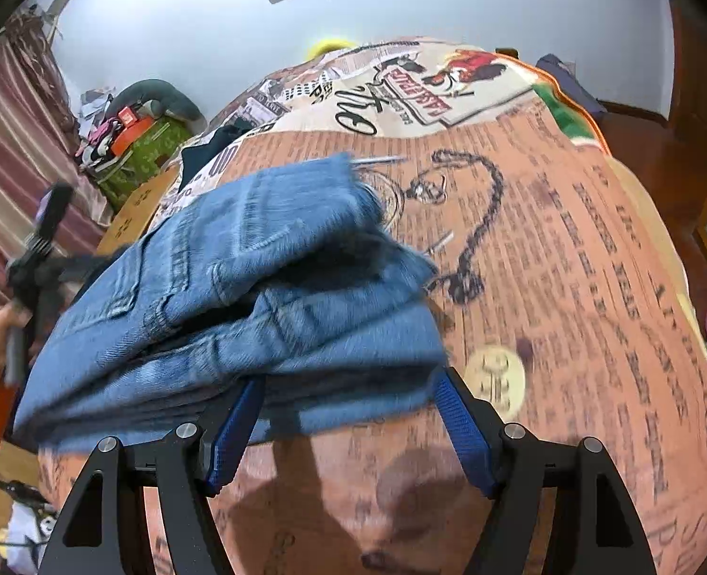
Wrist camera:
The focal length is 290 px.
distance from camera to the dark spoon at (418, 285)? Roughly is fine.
No dark spoon in view
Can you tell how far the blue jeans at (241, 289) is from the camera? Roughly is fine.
98 mm
